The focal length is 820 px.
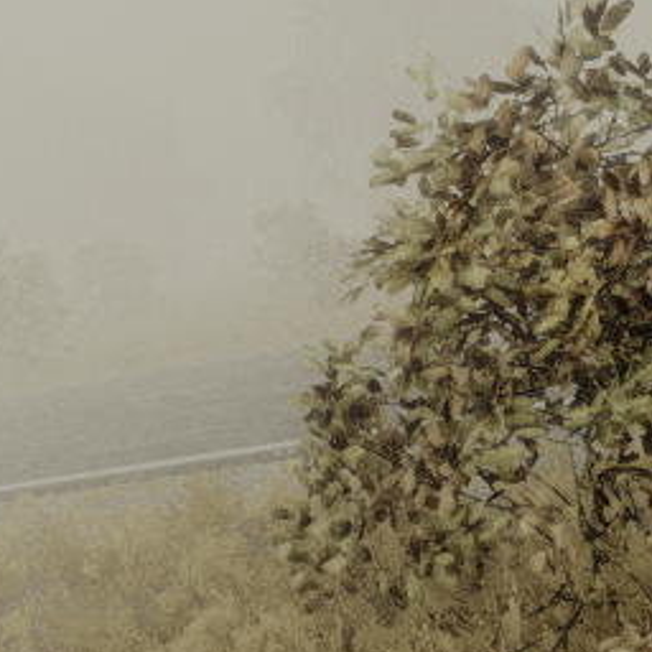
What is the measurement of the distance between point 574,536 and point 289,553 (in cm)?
230

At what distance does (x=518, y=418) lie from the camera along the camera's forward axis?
383cm

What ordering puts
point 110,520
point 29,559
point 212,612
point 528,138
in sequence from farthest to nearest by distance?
point 110,520 > point 29,559 > point 212,612 > point 528,138

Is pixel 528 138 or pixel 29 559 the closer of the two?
pixel 528 138

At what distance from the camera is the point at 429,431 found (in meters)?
4.75

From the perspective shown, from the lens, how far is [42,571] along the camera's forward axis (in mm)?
7419

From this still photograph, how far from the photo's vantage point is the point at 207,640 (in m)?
5.61

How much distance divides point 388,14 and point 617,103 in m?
34.9

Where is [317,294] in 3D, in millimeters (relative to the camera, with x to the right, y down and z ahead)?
(-223, -1007, 23200)

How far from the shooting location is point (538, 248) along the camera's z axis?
3821 millimetres

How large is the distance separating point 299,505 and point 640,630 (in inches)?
81.2

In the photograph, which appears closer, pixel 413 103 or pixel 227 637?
pixel 227 637

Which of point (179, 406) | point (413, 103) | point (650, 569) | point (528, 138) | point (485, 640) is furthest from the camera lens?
point (413, 103)

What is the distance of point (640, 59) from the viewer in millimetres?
3984

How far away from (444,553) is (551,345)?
1852mm

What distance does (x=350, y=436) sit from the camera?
5.08 metres

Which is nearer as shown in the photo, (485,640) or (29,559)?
(485,640)

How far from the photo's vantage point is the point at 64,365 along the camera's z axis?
72.1ft

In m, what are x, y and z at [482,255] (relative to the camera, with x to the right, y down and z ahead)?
(0.86, -0.40, 4.40)
